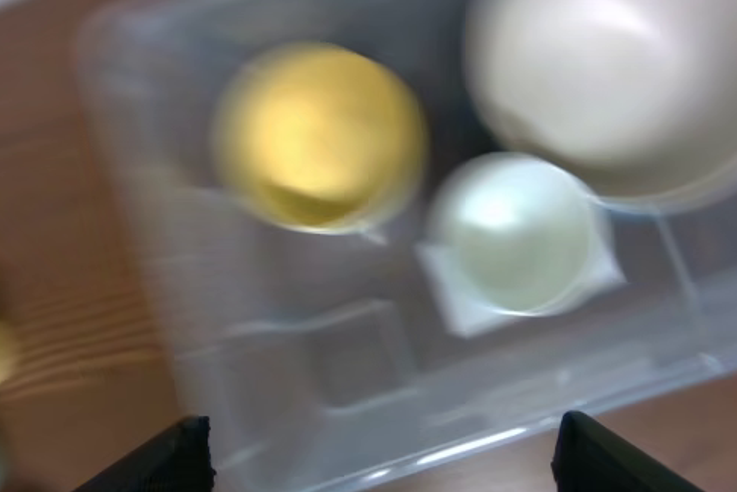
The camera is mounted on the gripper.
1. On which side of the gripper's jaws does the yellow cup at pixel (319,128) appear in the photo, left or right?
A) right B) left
B
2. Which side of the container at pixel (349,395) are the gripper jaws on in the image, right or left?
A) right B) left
A
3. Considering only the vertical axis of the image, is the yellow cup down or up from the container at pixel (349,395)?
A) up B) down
A
